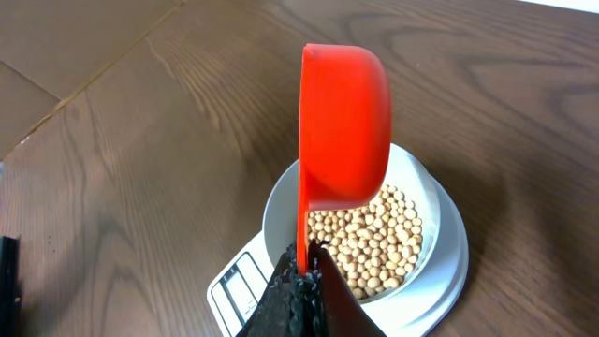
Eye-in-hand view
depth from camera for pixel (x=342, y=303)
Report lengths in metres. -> 0.063 metres
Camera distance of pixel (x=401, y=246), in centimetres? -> 21.0 centimetres
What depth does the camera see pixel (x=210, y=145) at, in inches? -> 17.0 inches
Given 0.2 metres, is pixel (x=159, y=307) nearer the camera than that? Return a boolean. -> false
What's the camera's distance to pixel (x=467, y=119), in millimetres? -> 292 millimetres
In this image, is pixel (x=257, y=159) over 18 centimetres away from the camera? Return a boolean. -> true
